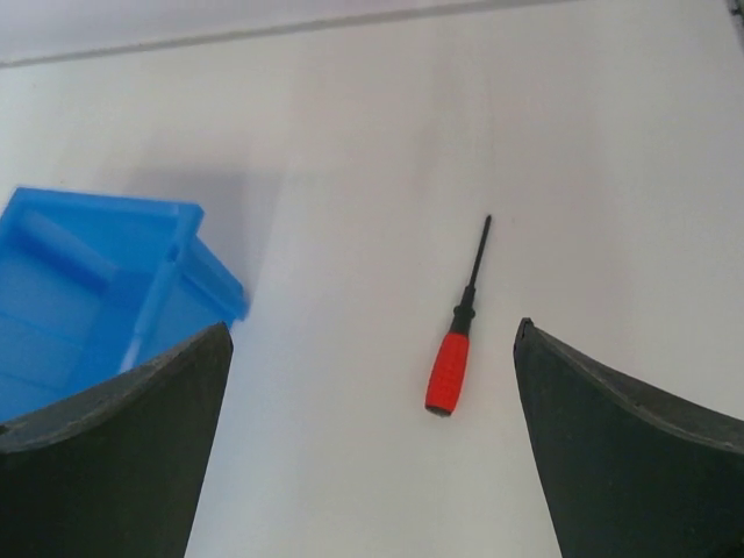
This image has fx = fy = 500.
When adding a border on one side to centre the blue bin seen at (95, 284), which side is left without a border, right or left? right
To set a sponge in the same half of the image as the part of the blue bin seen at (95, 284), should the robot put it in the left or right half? left
